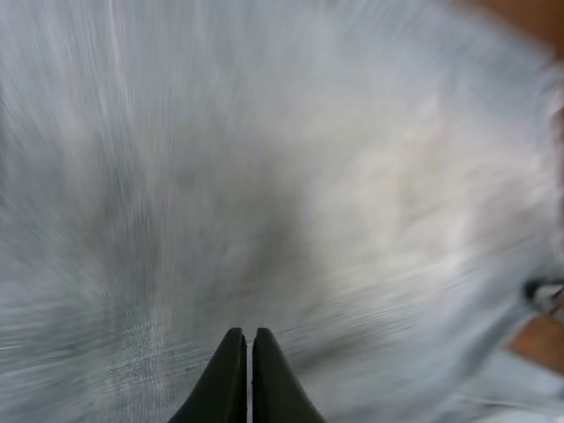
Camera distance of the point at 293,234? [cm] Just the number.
16.8
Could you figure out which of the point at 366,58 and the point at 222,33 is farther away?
point at 366,58
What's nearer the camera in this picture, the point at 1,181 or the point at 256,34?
point at 1,181
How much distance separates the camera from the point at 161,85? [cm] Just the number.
13.2
